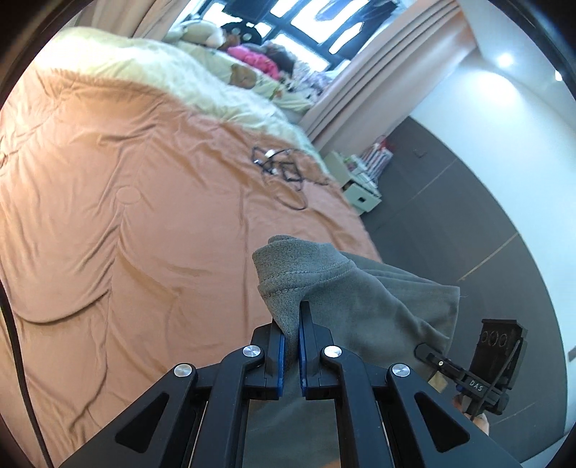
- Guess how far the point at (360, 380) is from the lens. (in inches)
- Roughly 2.4 inches
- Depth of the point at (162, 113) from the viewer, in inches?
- Roughly 19.4 inches
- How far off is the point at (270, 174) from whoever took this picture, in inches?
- Roughly 25.9 inches
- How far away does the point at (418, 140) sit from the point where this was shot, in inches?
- Roughly 55.3 inches
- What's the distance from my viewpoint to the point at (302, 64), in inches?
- Roughly 44.9 inches
